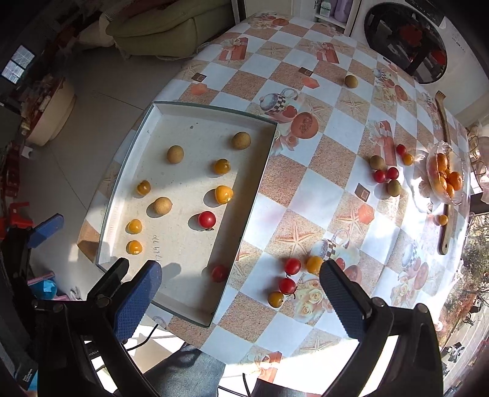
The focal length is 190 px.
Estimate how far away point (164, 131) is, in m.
0.280
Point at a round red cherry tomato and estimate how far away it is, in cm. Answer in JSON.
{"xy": [206, 218], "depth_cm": 23.4}
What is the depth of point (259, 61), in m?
0.285
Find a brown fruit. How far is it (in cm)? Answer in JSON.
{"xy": [241, 140], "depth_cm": 24.1}
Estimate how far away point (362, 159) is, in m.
0.243
